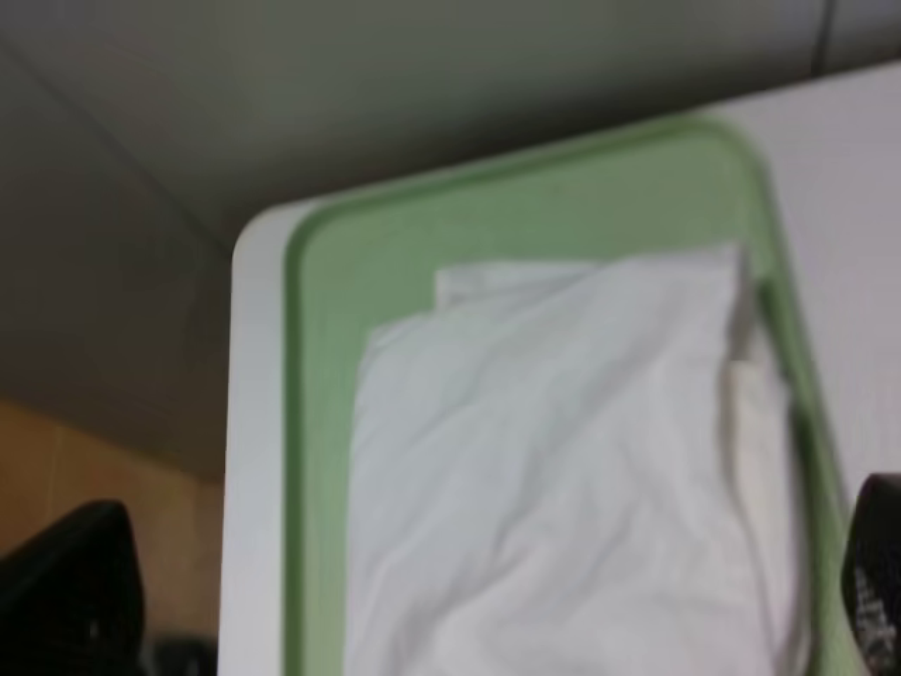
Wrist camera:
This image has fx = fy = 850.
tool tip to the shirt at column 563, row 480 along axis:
0.234 m
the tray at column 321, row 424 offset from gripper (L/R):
left: 0.073 m
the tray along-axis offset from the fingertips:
0.288 m
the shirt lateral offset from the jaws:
right: 0.046 m
